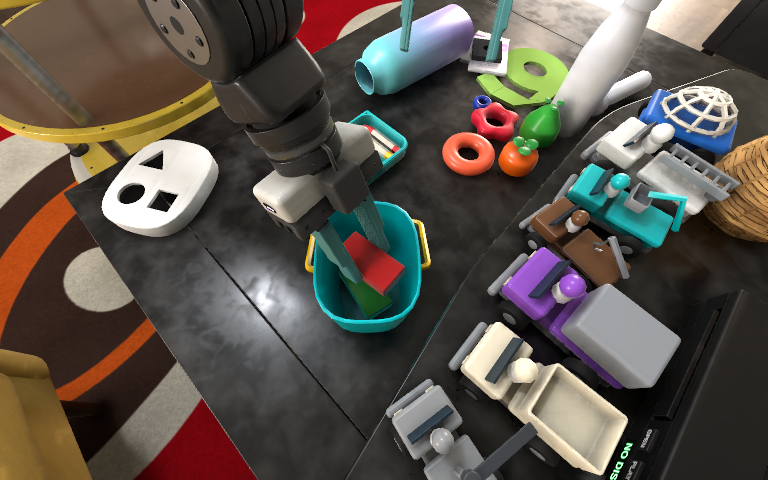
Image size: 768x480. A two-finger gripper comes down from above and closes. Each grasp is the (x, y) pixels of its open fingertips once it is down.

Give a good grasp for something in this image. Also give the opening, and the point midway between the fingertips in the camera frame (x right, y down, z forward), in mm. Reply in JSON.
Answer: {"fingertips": [[494, 154], [540, 167]], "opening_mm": 78, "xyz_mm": [225, -133, 545]}

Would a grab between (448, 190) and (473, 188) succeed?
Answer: No

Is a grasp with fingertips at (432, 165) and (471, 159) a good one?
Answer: Yes

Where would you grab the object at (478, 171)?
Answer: [[441, 174], [466, 157]]

